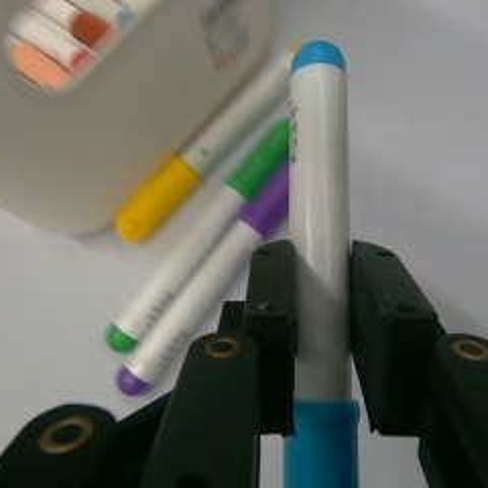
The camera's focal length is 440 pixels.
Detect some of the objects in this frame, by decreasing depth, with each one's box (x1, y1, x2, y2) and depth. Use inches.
orange marker: [8, 37, 71, 89], 9.7 in
yellow marker: [116, 49, 293, 242], 8.3 in
green marker: [106, 120, 289, 352], 8.3 in
purple marker: [116, 163, 289, 396], 7.5 in

